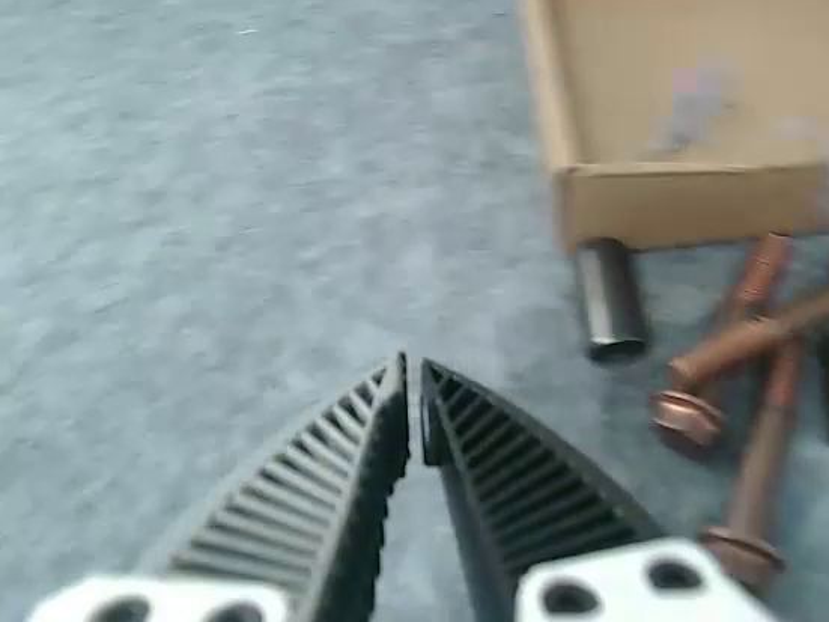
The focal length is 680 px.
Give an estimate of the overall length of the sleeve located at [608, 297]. About 34 millimeters.
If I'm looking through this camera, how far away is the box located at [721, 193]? About 192 millimeters.
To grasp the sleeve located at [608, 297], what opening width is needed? About 17 millimeters.
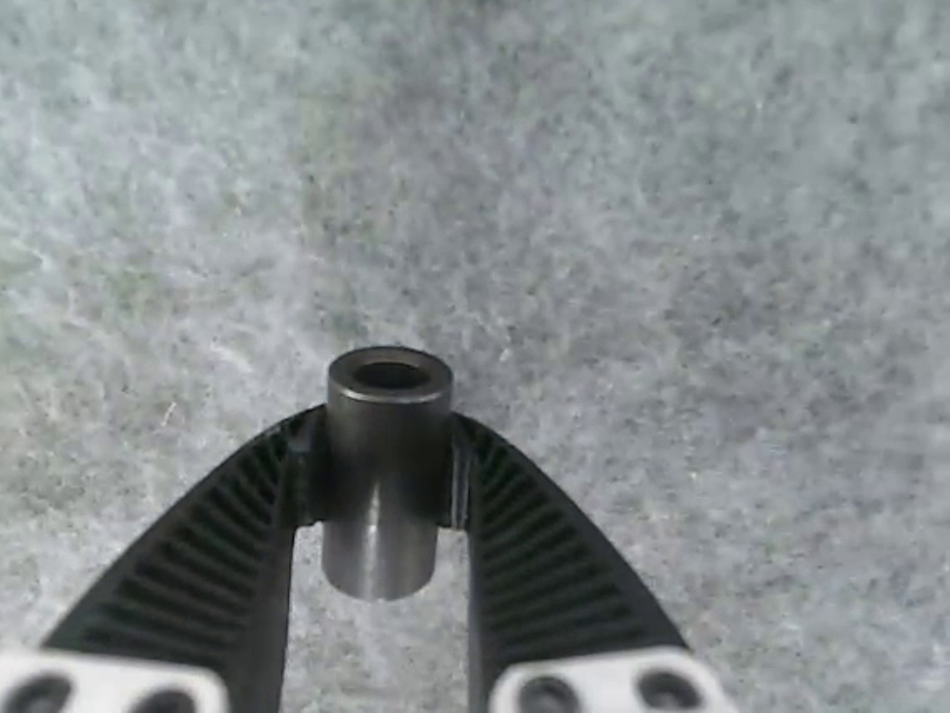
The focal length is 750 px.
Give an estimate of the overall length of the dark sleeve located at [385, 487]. About 39 millimeters.
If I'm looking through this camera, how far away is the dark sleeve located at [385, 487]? About 111 millimeters.
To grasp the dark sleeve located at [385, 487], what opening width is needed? About 20 millimeters.
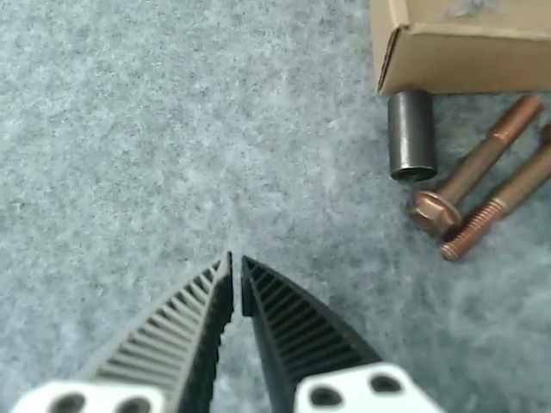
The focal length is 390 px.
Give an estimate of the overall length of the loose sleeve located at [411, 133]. About 36 millimeters.
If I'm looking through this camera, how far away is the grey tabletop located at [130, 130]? About 180 millimeters.
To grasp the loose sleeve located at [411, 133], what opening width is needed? About 17 millimeters.
